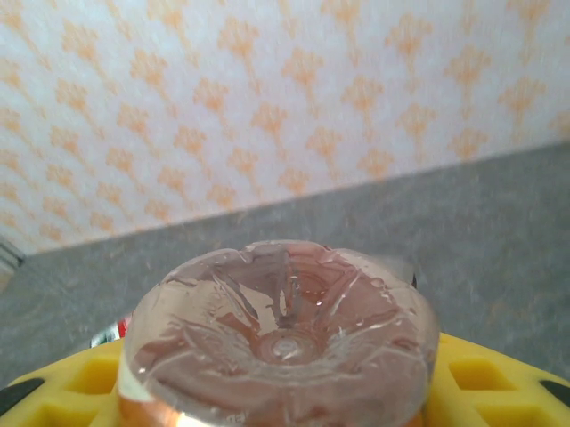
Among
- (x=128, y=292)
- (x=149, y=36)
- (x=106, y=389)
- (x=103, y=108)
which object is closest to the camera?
(x=106, y=389)

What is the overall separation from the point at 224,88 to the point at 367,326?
50.1 cm

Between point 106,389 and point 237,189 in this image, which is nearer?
point 106,389

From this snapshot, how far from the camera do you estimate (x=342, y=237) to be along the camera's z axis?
0.53 metres

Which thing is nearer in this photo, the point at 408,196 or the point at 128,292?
the point at 408,196

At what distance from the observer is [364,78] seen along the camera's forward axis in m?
0.49

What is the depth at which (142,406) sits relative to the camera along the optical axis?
0.184ft

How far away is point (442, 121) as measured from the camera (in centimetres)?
52.0

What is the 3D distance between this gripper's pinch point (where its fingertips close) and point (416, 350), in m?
0.04

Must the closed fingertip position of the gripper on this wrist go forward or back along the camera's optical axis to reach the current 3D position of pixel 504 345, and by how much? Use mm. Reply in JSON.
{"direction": "forward", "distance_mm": 264}

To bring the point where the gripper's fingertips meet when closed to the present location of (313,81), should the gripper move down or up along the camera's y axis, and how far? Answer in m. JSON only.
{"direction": "up", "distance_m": 0.219}

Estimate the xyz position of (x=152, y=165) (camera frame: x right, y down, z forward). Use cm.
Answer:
(-24.2, -8.1, 61.8)

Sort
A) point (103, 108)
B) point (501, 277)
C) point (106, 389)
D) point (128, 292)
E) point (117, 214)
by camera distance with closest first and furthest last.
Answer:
1. point (106, 389)
2. point (501, 277)
3. point (103, 108)
4. point (128, 292)
5. point (117, 214)

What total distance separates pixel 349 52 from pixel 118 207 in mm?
526

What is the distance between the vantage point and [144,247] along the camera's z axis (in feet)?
2.22

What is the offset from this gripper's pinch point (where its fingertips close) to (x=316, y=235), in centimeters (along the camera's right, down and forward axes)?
(4.4, 0.4, 46.1)

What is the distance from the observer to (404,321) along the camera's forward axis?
6.7 centimetres

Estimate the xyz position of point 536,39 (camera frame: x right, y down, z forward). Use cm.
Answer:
(31.3, -21.6, 43.5)

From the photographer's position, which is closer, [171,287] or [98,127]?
[171,287]

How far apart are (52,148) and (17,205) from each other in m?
0.21

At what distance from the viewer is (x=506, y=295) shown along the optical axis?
392 mm

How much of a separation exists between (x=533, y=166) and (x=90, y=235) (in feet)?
2.78

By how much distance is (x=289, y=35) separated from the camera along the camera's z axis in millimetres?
455

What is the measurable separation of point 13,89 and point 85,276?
347 millimetres

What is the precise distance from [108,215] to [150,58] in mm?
366

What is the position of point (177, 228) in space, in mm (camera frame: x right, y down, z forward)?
(-220, 35, 689)

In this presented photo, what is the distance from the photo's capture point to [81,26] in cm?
46.7
